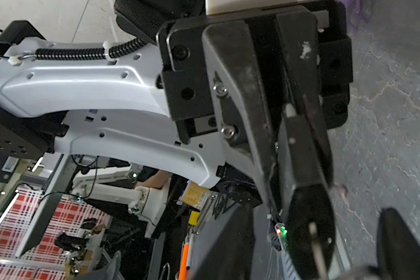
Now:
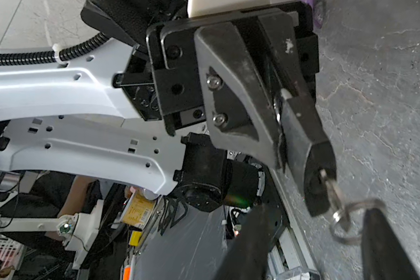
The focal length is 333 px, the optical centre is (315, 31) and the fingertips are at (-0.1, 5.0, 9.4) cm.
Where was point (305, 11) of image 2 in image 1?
[337, 10]
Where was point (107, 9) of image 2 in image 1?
[130, 17]
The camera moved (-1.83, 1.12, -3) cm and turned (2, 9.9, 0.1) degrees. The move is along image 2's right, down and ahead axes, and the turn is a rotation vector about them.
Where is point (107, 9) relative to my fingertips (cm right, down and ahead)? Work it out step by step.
In image 1: (130, 17)
Lens distortion: small
With the camera's turn undone = (130, 17) rotated by (-2, -9.9, -0.1) degrees = (46, 28)
Disparity in x = 46 - 107 = -61 px
Pixels from centre = 46 - 315 = -269 px
Depth = (focal length × move right - pixels from centre × move ahead) / disparity = (333 × (-1.83) - (-269) × (-3)) / (-61) = (-609.39 - 807) / (-61) = -1416.39 / (-61) = 23.2 cm
Right of the camera = (x - centre x) × depth / focal length = (107 - 315) × 23.2 / 333 = -14.5 cm
Down from the camera = (y - centre y) × depth / focal length = (9 - 31) × 23.2 / 333 = -1.5 cm
Offset = (right, down, depth) - fingertips = (-14.5, -1.5, 23.2) - (-0.1, 5.0, 9.4) = (-14.4, -6.5, 13.8) cm
Between the fingers? no
